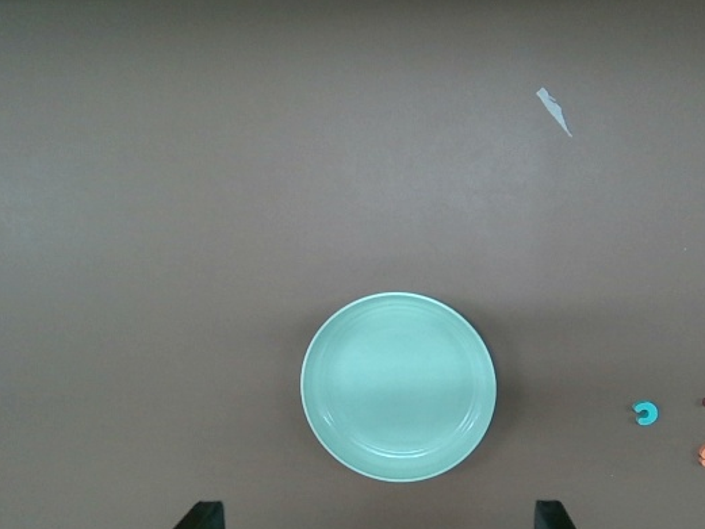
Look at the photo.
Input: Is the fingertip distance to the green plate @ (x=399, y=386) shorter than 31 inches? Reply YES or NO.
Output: YES
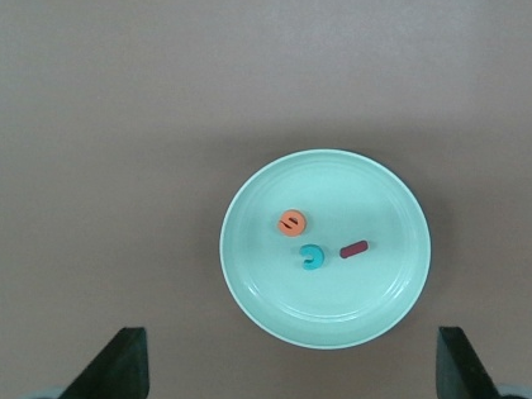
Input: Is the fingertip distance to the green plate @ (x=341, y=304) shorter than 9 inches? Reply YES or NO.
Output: NO
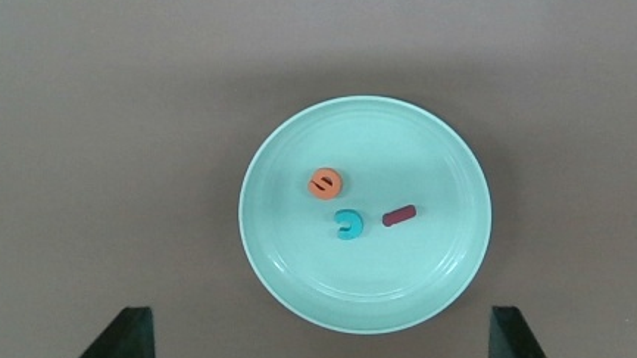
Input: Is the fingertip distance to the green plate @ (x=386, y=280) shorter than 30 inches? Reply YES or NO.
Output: YES
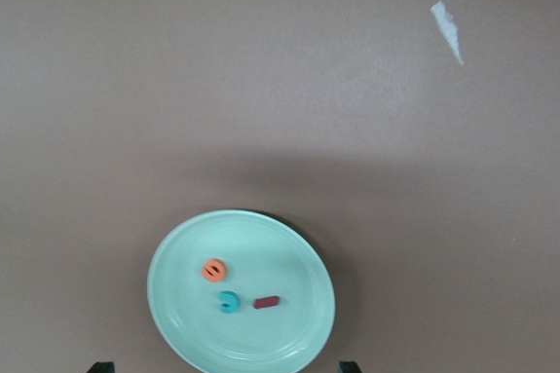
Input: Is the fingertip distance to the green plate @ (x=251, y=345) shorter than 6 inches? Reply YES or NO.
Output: NO
